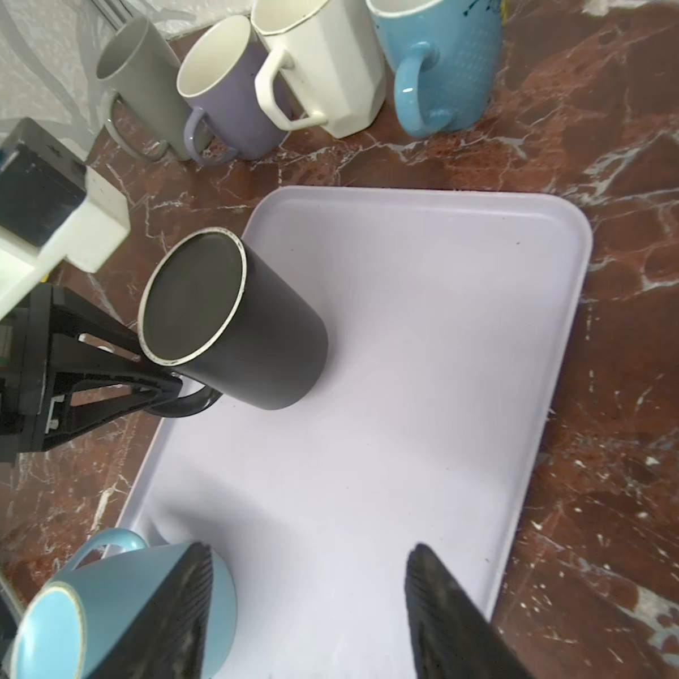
Question: To line the light blue mug seen at (85,606) up horizontally with the black mug seen at (228,326) in the image, which way should it not slide, right or left?
Answer: Left.

Question: If both were identical tools, which would look larger to this wrist camera, the purple mug seen at (220,100) or the black mug seen at (228,326)?
Answer: The black mug.

Question: If you cropped rows off the top of the photo one at a time, which of the light blue mug seen at (85,606) or the white mug seen at (318,36) would disappear first?
Answer: The white mug.

Question: Were the black mug seen at (228,326) and the light blue mug seen at (85,606) swapped, would the camera then see the black mug seen at (228,326) to the left or right of the light blue mug seen at (85,606)?
Answer: Left.

Question: If they were matching objects, which would take up more pixels in this wrist-camera shot, the purple mug seen at (220,100) or the light blue mug seen at (85,606)?
Answer: The light blue mug.

